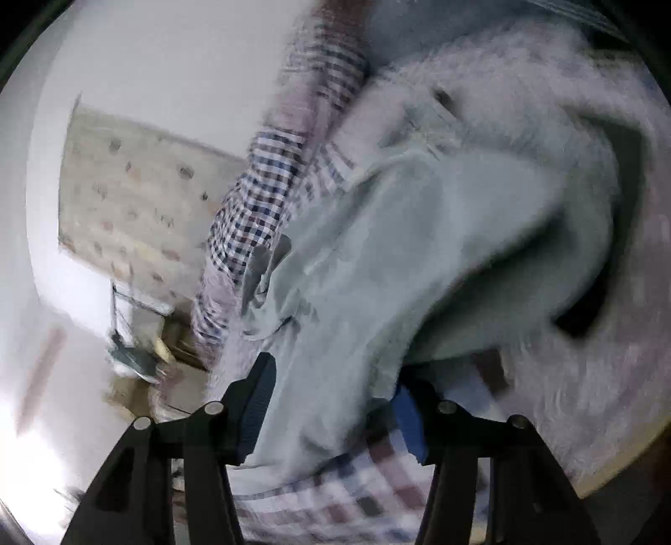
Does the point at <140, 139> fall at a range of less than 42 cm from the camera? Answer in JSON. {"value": false}
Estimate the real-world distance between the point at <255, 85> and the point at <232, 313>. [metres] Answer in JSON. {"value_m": 1.170}
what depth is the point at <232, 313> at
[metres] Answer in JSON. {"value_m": 1.144}
